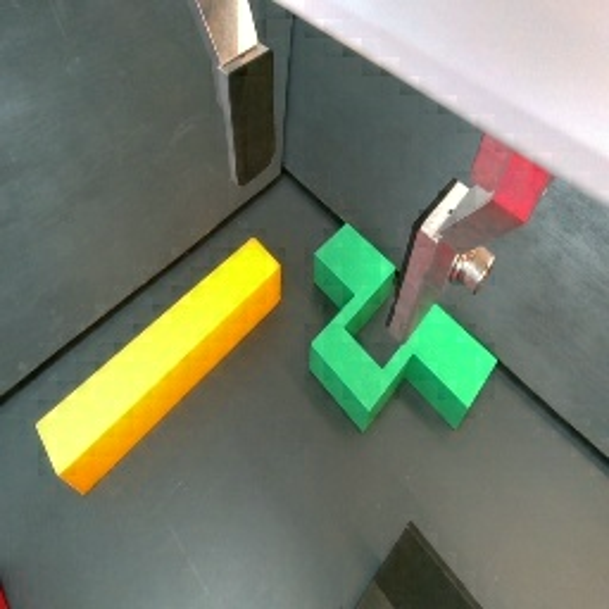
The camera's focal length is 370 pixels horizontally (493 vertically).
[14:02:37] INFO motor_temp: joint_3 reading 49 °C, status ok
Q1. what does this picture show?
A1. a gripper's fingers are over a dark grey surface with a long yellow block and a notched green block on it.

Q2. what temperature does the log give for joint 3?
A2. the log gives 49 °C for joint 3.

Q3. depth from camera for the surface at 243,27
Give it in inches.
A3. 5.2

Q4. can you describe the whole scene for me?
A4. two colourful blocks, one long and yellow and one green with a notched shape, sit in the corner of a dark grey bin or enclosure. metal gripper fingers reach in from above, one of them right by the green block. a pale, blurry surface cuts across the top right, and there's a bit of red at the lower left edge.

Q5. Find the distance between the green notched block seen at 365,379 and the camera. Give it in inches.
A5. 11.1

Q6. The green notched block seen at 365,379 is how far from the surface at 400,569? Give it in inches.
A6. 3.9

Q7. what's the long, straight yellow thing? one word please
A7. block

